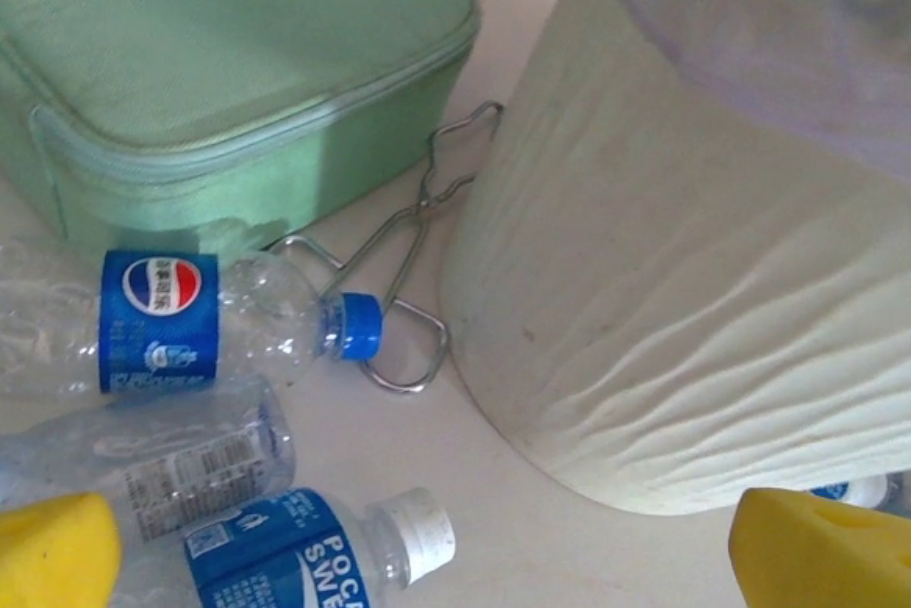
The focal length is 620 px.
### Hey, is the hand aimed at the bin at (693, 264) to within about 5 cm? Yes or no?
no

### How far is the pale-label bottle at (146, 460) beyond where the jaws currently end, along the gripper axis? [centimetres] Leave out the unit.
8.6

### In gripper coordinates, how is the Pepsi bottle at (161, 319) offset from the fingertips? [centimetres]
left 9.3, down 3.2 and forward 12.6

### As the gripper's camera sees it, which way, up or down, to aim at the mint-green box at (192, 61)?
up

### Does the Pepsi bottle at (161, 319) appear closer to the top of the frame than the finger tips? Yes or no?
Yes

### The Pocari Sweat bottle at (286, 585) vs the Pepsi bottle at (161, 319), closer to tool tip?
Pocari Sweat bottle

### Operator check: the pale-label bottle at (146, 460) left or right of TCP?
left

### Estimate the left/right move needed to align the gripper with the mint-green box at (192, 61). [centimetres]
left 9.0

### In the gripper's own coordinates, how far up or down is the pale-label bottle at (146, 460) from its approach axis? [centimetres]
down 6.3

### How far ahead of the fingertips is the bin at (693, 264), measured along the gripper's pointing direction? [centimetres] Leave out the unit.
8.8

